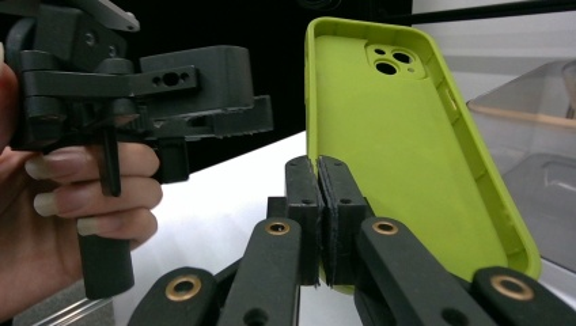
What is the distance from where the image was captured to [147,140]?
0.641 ft

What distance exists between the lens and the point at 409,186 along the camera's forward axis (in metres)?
0.126

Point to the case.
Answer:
(400, 136)

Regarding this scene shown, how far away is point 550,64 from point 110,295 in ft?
1.334

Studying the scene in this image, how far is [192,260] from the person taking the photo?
269mm

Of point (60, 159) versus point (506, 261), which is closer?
point (506, 261)

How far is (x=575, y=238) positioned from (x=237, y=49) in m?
0.225

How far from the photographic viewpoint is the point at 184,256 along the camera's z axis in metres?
0.276

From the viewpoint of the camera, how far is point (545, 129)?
0.999 feet

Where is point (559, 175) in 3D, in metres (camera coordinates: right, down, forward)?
(0.259, 0.013, 0.280)

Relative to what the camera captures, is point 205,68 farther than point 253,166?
No

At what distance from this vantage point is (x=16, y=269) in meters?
0.169

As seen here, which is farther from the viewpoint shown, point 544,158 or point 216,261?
point 544,158

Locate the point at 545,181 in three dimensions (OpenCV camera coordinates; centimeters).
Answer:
(24.4, 1.8, 27.8)

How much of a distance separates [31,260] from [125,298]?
8.9cm

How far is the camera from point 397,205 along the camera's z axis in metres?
0.117

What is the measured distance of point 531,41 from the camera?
44.60 inches

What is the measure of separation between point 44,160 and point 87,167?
18 millimetres
